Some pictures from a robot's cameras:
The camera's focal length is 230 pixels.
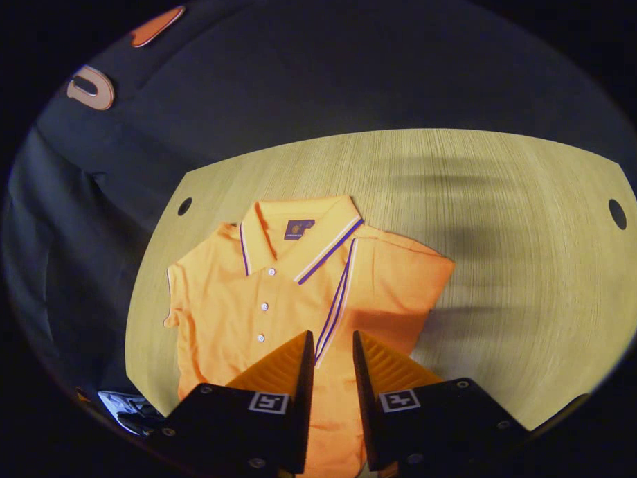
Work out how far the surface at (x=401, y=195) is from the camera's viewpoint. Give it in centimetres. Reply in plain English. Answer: As far as I can tell, the surface at (x=401, y=195) is 20.8 cm from the camera.
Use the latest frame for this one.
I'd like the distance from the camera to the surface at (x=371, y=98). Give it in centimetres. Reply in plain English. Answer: The camera's distance to the surface at (x=371, y=98) comes out to 22.0 cm.
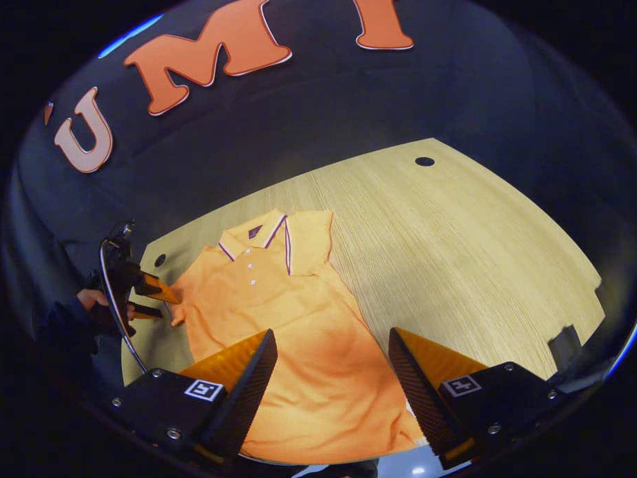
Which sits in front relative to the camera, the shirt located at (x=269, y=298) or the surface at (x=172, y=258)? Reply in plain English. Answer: Comparing how far the shirt located at (x=269, y=298) and the surface at (x=172, y=258) are from the camera, the nearer is the shirt located at (x=269, y=298).
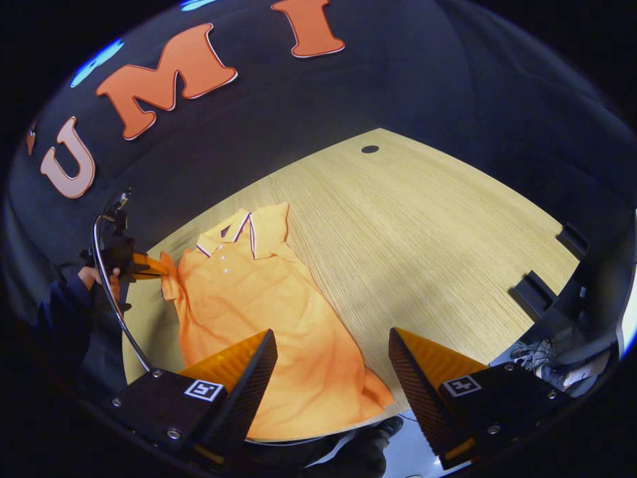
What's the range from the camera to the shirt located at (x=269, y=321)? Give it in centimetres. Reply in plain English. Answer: The camera sees the shirt located at (x=269, y=321) at a depth of 29.0 cm.
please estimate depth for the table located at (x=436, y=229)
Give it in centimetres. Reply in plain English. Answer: The depth of the table located at (x=436, y=229) is 31.0 cm.
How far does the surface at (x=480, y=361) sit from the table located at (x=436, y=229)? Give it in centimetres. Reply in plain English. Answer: The table located at (x=436, y=229) and the surface at (x=480, y=361) are 22.8 cm apart.
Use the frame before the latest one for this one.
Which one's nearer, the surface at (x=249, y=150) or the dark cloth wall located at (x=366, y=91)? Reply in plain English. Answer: In the depth comparison of the surface at (x=249, y=150) and the dark cloth wall located at (x=366, y=91), the closer one is the dark cloth wall located at (x=366, y=91).
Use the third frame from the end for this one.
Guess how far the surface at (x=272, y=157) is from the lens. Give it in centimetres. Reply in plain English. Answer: Measured from the camera, the surface at (x=272, y=157) is 34.2 cm away.
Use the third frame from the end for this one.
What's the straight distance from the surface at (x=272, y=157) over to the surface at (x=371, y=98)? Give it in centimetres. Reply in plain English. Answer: Measured in 3D, the distance from the surface at (x=272, y=157) to the surface at (x=371, y=98) is 19.3 cm.
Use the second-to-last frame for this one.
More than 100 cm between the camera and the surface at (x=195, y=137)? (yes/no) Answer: No
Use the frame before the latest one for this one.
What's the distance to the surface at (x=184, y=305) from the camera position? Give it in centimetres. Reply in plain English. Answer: The surface at (x=184, y=305) has a depth from the camera of 35.5 cm.
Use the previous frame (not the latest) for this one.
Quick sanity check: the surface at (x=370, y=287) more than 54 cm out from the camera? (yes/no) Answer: No
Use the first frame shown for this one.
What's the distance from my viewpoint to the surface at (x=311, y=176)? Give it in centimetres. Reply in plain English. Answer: From the lens, the surface at (x=311, y=176) is about 27.8 cm away.
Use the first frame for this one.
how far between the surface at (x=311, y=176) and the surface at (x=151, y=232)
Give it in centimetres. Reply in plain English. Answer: A string stretched from the surface at (x=311, y=176) to the surface at (x=151, y=232) would measure 72.8 cm.
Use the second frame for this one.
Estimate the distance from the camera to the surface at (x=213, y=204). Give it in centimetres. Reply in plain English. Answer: The distance from the camera to the surface at (x=213, y=204) is 58.7 cm.
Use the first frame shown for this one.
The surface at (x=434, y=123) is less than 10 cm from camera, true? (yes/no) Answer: No
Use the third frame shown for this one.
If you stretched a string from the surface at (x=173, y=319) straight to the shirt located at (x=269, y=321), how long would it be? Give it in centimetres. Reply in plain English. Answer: Straight-line distance, the surface at (x=173, y=319) to the shirt located at (x=269, y=321): 24.3 cm.
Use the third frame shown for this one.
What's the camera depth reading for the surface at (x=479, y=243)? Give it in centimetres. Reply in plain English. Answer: Looking through the camera, the surface at (x=479, y=243) is about 26.3 cm away.
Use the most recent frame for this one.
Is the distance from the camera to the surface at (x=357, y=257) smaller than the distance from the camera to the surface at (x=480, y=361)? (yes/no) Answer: No
